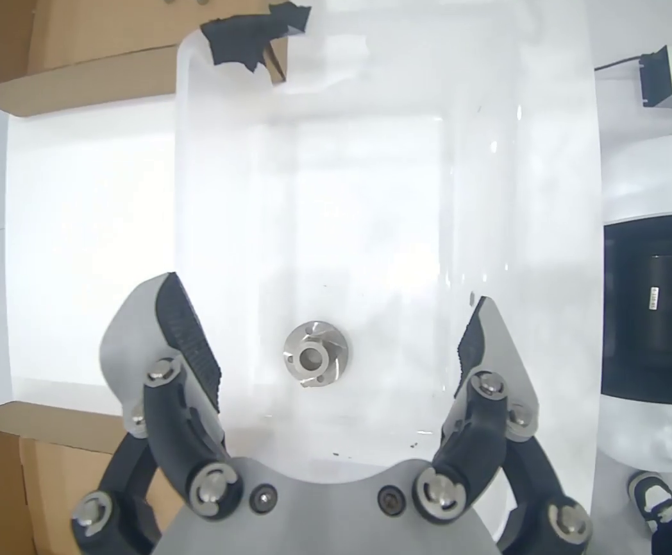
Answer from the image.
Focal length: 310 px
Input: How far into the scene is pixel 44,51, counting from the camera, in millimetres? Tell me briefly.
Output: 289 mm from the camera.
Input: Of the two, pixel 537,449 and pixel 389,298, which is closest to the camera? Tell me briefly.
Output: Should be pixel 537,449.
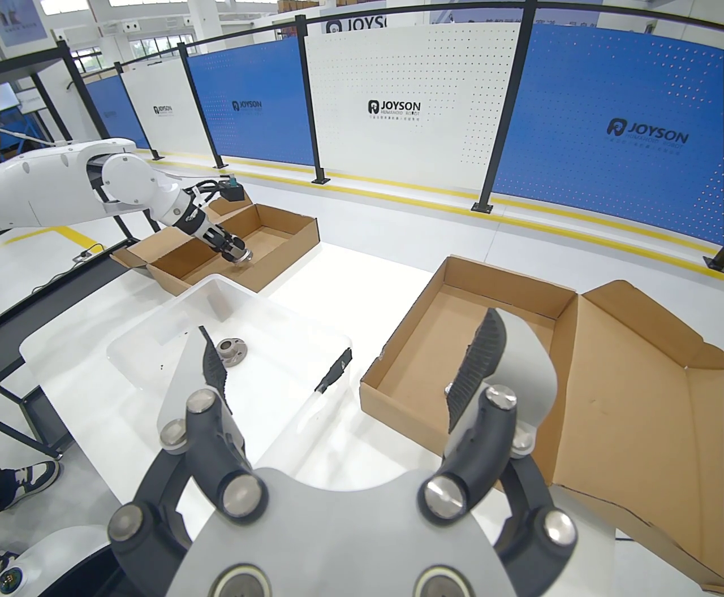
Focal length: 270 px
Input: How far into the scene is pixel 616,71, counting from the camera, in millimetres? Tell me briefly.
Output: 1126 mm from the camera.
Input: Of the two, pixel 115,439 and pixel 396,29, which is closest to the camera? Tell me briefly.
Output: Should be pixel 115,439.
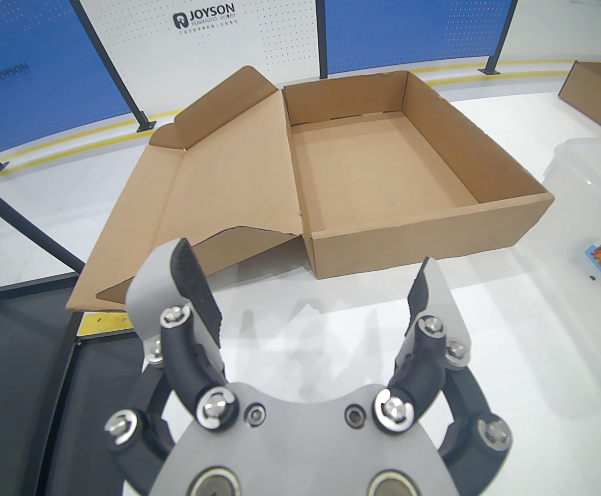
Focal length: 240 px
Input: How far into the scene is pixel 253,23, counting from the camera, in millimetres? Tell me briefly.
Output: 1433 mm from the camera.
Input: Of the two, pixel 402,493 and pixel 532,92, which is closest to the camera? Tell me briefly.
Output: Should be pixel 402,493.
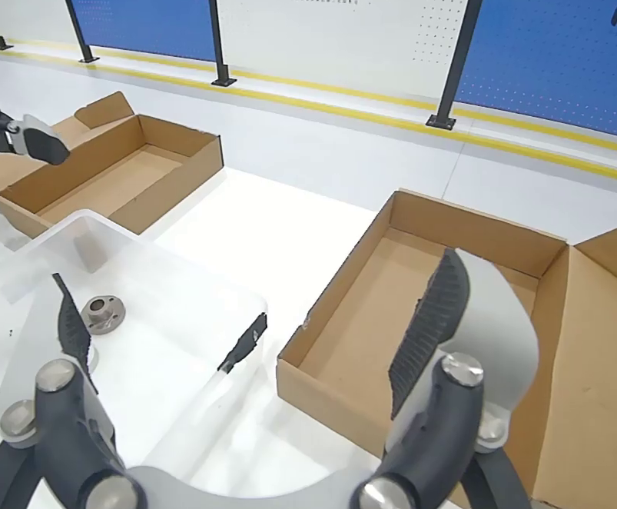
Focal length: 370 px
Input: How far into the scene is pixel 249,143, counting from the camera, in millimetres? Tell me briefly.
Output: 1821 mm from the camera.
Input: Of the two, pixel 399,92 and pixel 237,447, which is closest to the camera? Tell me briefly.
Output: Should be pixel 237,447.
